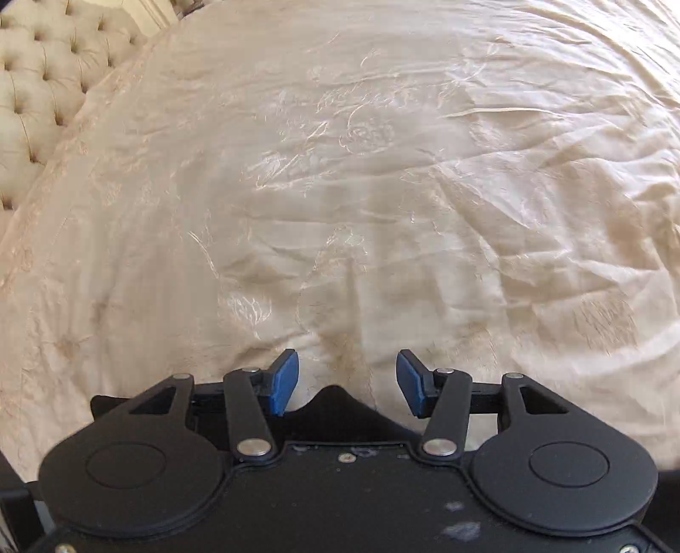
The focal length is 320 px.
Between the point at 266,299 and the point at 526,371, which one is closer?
the point at 526,371

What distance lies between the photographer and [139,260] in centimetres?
36.3

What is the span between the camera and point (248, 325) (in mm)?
278

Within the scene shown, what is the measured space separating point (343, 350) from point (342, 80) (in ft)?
1.25

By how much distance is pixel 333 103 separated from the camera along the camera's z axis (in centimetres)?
37.7

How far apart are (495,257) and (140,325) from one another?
1.293 ft

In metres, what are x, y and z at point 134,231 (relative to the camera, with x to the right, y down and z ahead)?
(-0.324, -0.072, 0.392)

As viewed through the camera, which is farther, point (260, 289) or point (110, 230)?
point (110, 230)

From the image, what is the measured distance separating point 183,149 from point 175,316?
302 millimetres

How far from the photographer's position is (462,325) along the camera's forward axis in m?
0.23

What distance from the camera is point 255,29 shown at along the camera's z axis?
2.066 feet

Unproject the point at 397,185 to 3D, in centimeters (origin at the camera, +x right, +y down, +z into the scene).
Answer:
(4.5, -9.0, 29.2)

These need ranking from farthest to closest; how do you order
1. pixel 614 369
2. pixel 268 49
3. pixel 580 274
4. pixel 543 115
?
pixel 268 49 → pixel 543 115 → pixel 580 274 → pixel 614 369

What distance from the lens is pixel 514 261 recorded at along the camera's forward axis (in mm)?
235

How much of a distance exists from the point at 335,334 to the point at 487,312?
122 millimetres

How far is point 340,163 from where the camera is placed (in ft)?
1.06

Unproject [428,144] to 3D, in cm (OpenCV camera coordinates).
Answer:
(8.2, -14.0, 30.2)

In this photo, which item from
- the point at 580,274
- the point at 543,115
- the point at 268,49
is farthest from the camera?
the point at 268,49

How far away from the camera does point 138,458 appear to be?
4.5 centimetres

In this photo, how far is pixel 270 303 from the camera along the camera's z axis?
28.0 centimetres

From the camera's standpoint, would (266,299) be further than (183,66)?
No

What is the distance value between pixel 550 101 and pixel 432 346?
328 millimetres

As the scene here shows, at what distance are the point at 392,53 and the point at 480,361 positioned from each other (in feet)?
1.50
